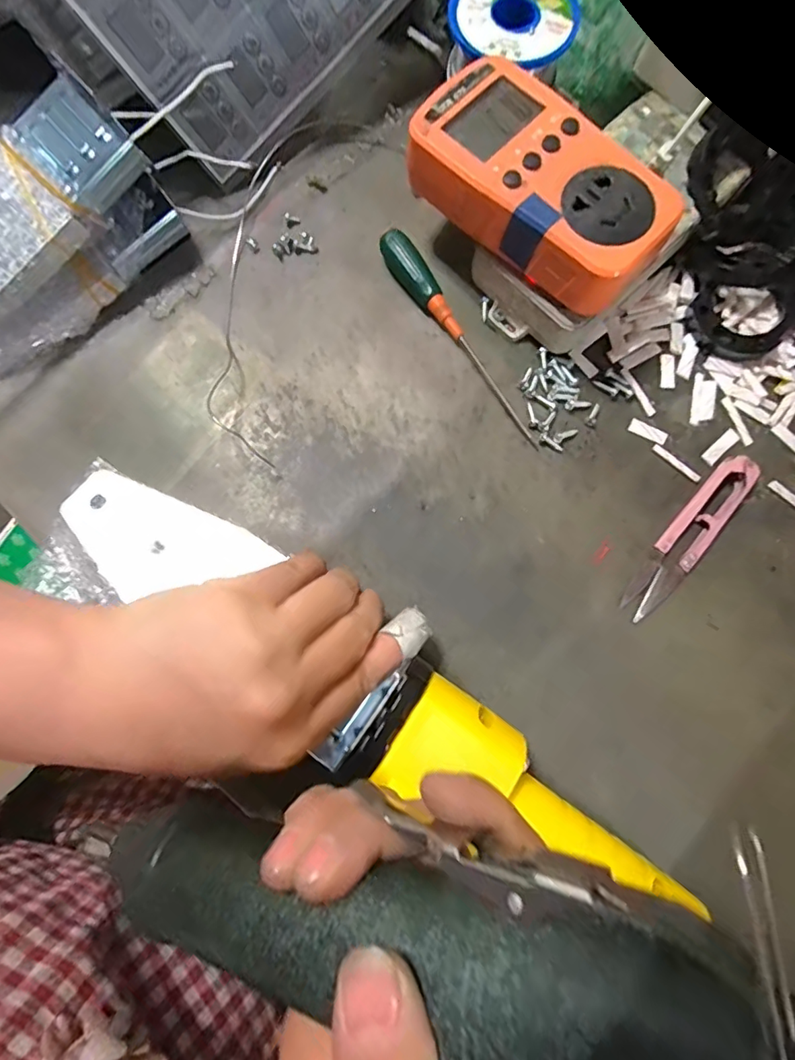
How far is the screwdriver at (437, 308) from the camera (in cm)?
28.2
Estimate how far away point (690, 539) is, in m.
0.261
